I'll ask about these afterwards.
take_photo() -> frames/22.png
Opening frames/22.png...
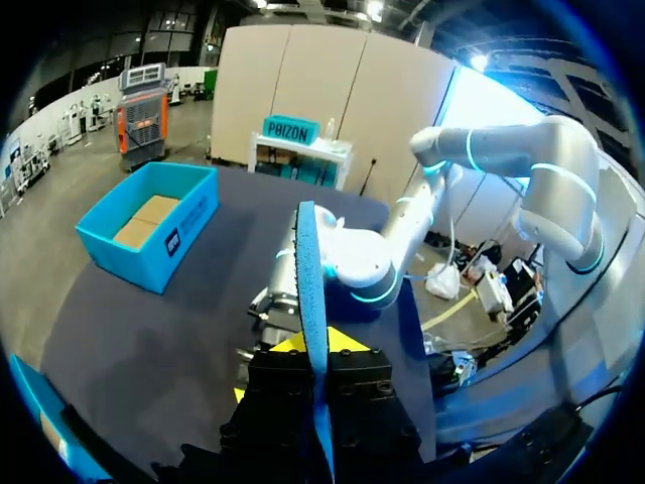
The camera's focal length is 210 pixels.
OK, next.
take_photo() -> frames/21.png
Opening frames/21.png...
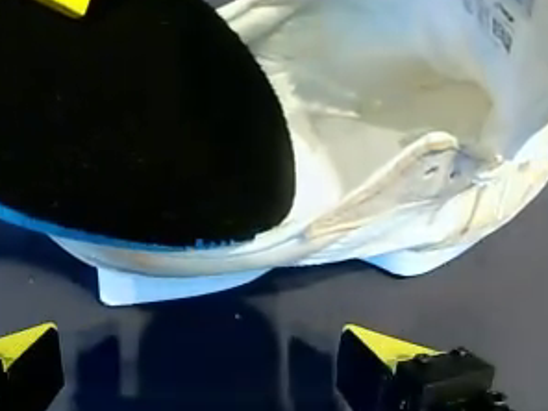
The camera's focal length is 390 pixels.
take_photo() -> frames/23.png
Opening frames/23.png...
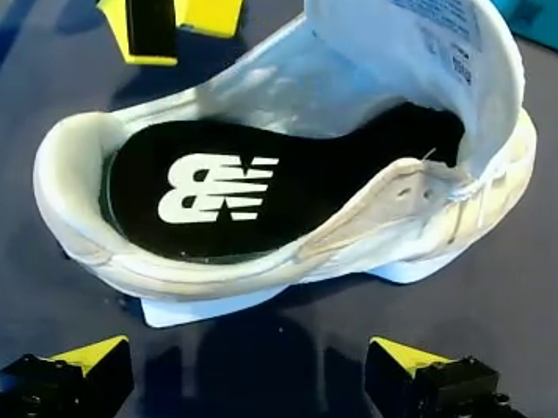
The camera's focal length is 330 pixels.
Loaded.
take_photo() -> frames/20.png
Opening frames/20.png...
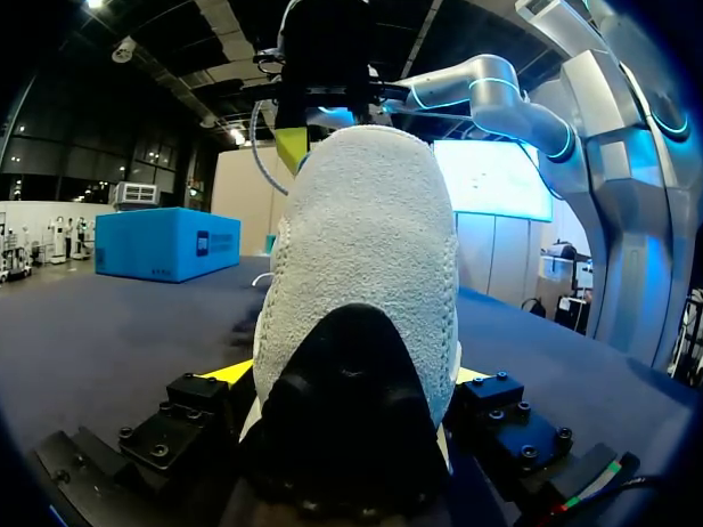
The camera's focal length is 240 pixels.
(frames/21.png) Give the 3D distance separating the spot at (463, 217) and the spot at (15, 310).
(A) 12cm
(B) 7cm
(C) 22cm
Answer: (C)
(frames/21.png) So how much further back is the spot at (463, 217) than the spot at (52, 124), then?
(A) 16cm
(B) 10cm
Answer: (B)
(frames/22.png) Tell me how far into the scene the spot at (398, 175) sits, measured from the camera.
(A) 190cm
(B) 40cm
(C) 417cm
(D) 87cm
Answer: (A)
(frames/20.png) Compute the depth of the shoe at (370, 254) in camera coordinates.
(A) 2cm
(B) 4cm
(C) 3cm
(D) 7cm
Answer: (D)
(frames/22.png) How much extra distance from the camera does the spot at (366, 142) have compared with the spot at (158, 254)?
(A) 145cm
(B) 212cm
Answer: (A)
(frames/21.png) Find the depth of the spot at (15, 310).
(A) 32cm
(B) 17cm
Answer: (B)
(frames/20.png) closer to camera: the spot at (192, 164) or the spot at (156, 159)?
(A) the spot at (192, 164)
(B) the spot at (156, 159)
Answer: (B)
